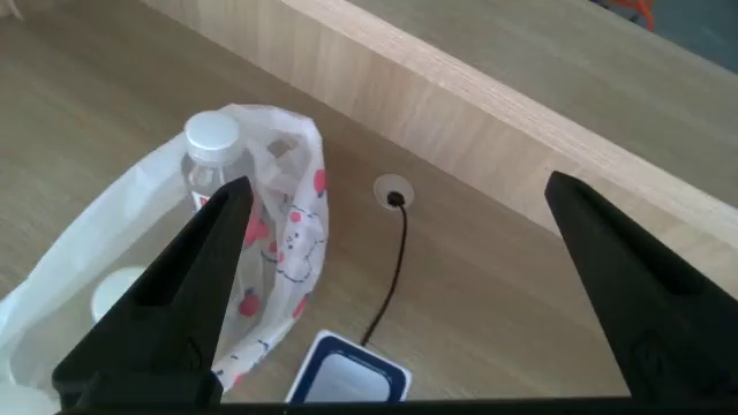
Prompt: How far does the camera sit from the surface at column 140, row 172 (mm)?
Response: approximately 318 millimeters

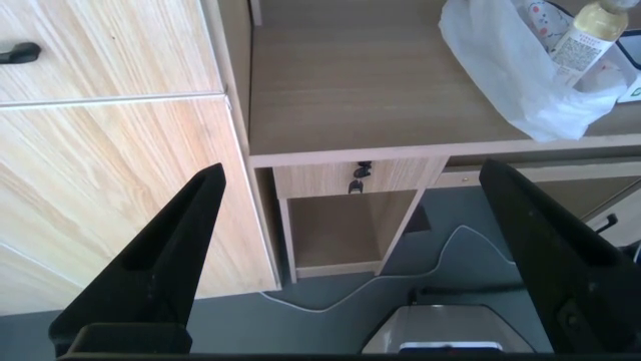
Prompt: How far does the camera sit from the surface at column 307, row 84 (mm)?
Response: approximately 563 millimeters

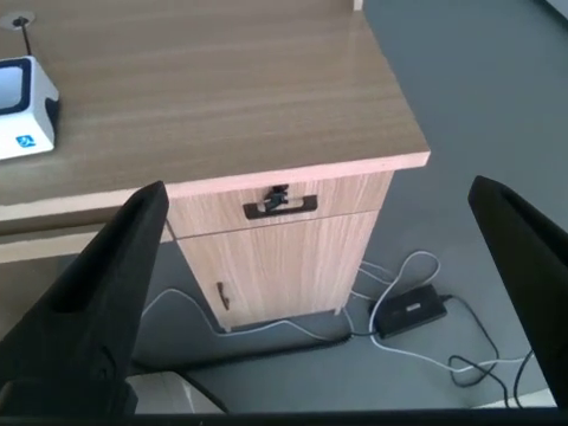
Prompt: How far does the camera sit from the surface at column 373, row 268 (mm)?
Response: approximately 1195 millimeters

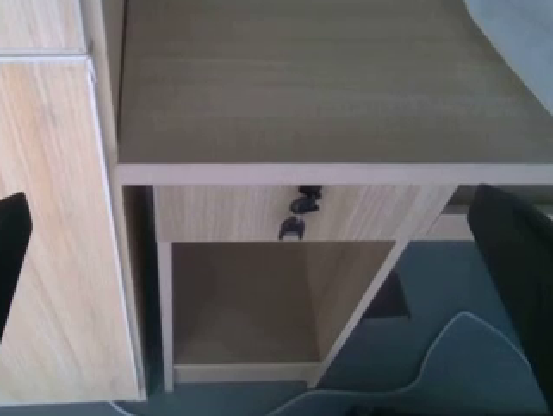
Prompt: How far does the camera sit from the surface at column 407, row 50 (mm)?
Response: approximately 616 millimeters

